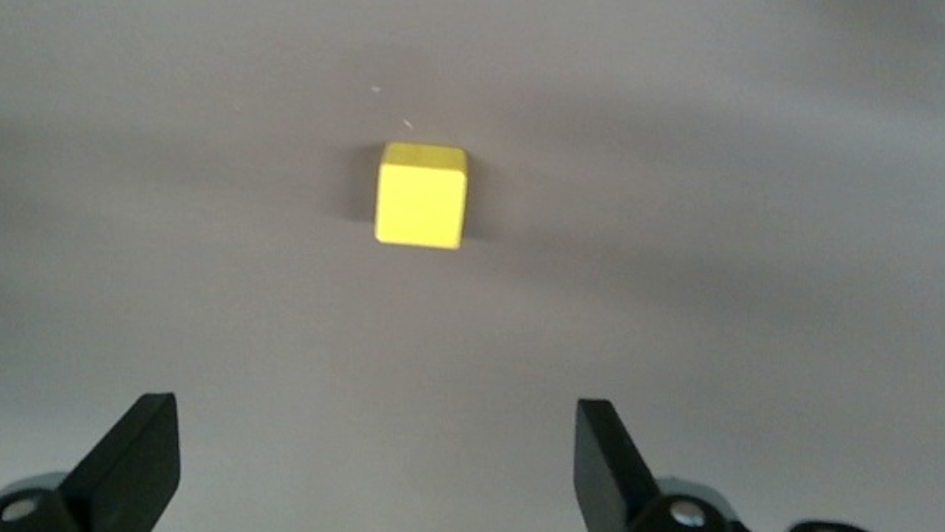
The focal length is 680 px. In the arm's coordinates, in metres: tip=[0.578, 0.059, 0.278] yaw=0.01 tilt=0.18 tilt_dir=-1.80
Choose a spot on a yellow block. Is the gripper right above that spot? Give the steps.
Yellow block: at (420, 184)
Going straight down, the gripper lands at: (424, 136)
Offset right in the image ≈ 0.000 m
Offset up in the image ≈ -0.018 m
Image right, in the arm's axes = (cos(yaw), sin(yaw)) = (cos(0.01), sin(0.01)) = (1.000, 0.010)
Image up, in the arm's axes = (-sin(yaw), cos(yaw)) = (-0.010, 1.000)
Move = offset right × image right + offset up × image up = 0.000 × (1.000, 0.010) + (-0.018) × (-0.010, 1.000) = (0.000, -0.018) m
Target = tip + move = (0.578, 0.059) + (0.000, -0.018) = (0.578, 0.041) m
Distance to move = √(0.000² + (-0.018)²) = 0.018 m
Lined up (within 0.02 m)? 0.018 < 0.02, so yes
